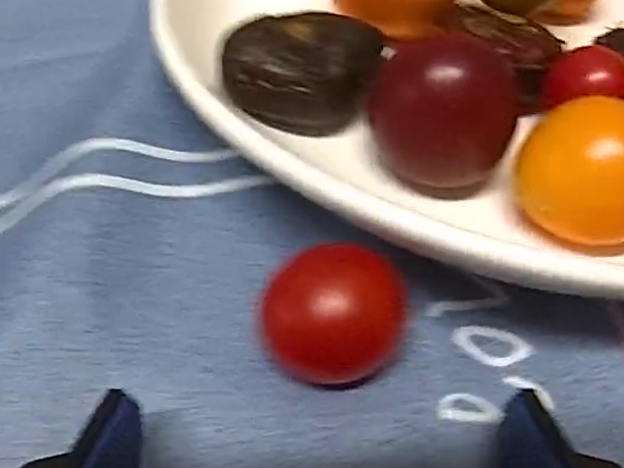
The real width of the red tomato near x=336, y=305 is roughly 3.0 centimetres.
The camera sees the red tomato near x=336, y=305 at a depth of 12.4 centimetres.
